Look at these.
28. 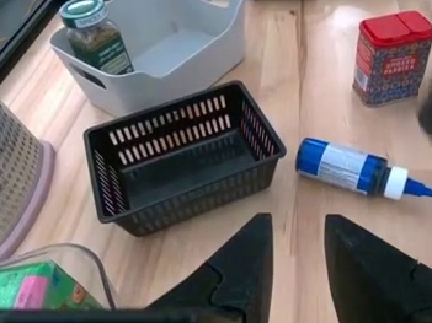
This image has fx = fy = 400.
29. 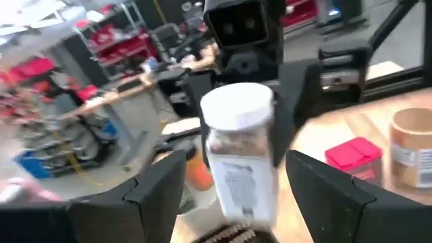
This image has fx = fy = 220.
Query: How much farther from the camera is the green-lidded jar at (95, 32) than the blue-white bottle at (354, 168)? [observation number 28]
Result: 4.0 in
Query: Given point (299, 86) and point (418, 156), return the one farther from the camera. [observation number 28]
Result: point (299, 86)
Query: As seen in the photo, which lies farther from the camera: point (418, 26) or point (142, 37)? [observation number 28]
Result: point (142, 37)
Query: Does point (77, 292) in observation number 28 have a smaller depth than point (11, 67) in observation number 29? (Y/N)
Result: Y
